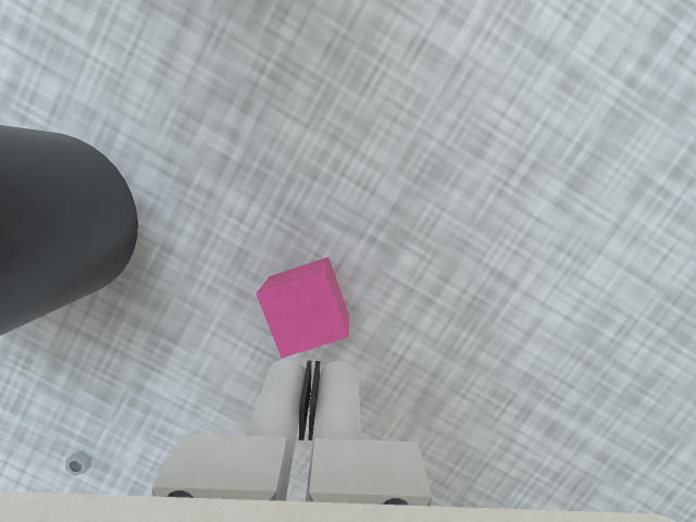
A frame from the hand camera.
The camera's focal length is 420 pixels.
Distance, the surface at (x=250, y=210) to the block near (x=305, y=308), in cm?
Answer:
5.3
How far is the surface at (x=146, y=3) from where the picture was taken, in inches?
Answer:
6.8
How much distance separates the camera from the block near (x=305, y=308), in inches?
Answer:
6.6
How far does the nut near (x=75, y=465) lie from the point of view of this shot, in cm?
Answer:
21.3
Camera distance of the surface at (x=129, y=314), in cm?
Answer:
19.9
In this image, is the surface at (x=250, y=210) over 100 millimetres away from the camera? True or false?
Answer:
True.
